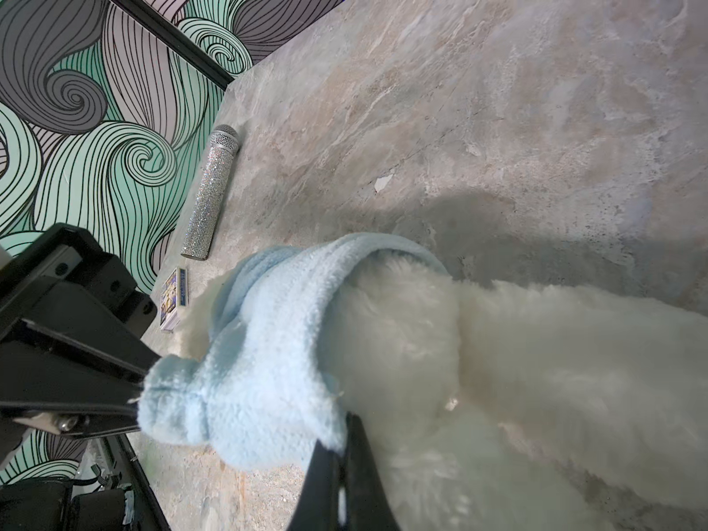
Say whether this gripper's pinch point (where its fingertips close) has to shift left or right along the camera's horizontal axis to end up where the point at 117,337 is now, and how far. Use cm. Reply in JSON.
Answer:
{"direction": "left", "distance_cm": 9.3}

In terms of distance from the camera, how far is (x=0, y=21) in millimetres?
468

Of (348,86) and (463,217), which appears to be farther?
(348,86)

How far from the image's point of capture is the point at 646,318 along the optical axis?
15.1 centimetres

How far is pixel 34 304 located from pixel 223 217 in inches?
16.00

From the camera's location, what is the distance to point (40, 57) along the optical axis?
1.662ft

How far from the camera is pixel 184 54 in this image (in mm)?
665

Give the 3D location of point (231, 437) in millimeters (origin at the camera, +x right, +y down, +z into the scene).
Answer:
(-37, 48, 89)

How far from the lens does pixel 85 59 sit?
1.806ft

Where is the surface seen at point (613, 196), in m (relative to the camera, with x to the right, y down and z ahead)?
(0.146, -0.037, 0.174)

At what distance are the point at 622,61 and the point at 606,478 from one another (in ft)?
0.729

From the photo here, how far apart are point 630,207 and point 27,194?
817 millimetres

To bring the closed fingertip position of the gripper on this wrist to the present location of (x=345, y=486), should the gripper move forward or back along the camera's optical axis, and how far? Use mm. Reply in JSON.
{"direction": "back", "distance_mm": 22}

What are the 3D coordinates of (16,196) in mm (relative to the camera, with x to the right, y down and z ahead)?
(-596, -115, 499)

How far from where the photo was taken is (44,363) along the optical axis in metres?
0.107

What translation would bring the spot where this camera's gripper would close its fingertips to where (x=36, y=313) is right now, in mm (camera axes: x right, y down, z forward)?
(-119, -32, 16)

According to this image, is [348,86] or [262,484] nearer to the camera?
[262,484]

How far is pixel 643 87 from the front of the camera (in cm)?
18.1

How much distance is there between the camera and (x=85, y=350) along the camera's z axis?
11.4 cm

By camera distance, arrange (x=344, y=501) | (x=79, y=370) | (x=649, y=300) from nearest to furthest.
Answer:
(x=344, y=501)
(x=79, y=370)
(x=649, y=300)

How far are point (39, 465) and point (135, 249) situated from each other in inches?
16.18

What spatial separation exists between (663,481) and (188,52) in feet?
3.017

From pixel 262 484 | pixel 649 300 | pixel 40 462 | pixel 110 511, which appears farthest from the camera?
pixel 40 462

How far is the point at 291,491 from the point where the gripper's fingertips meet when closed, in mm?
207

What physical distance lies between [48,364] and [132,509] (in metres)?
0.413

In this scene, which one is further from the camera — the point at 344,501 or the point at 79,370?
the point at 79,370

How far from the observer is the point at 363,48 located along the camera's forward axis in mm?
381
